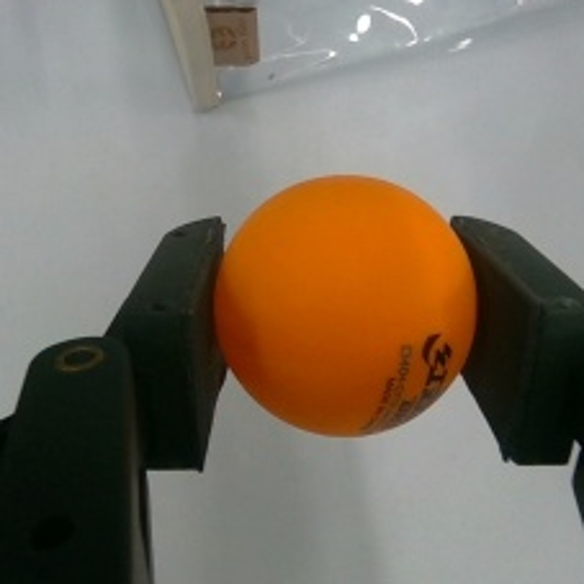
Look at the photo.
- What does the orange ball at <346, 286> measure across?
- roughly 0.043 metres
- Estimate the distance between the camera and the orange ball at <346, 286>.
- It's about 0.083 metres away.
